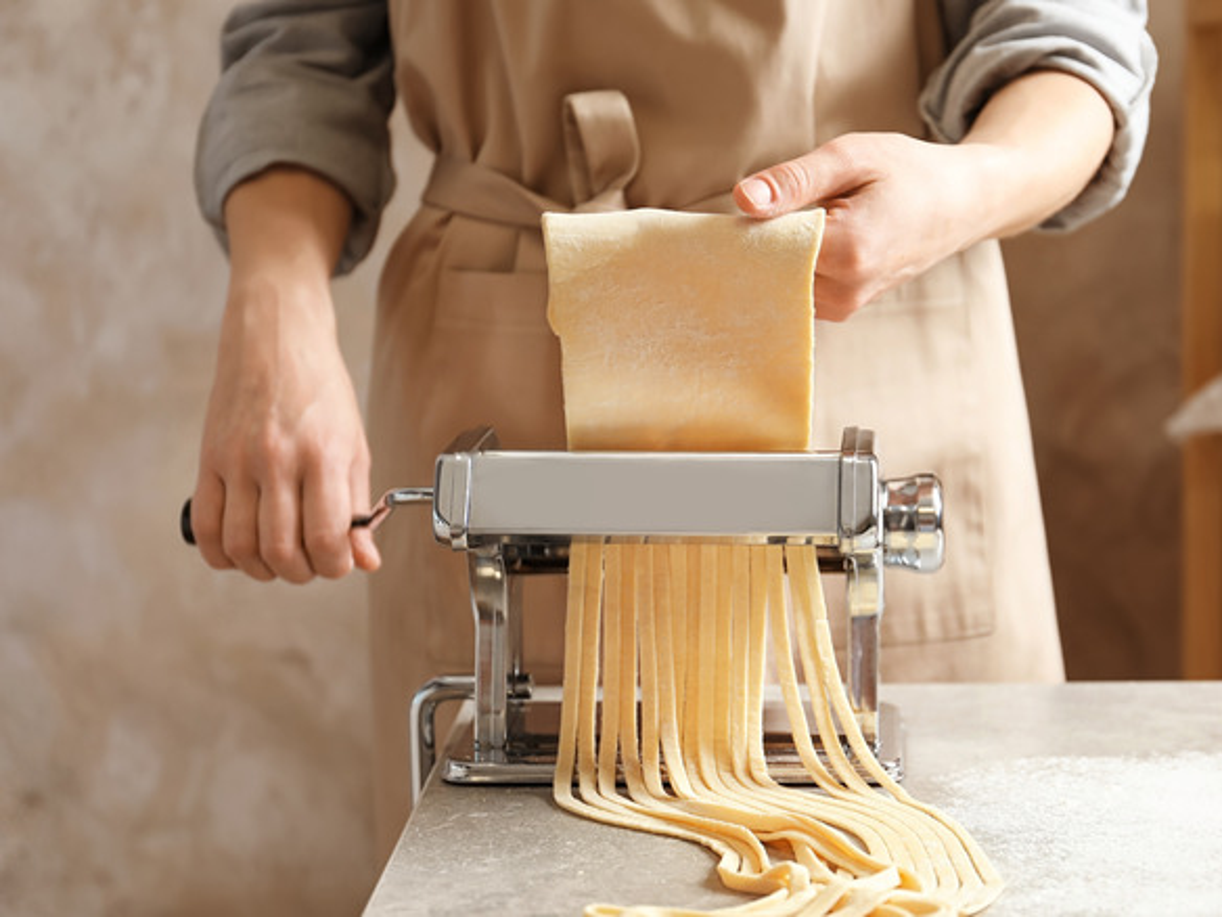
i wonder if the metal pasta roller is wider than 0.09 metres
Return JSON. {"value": true}
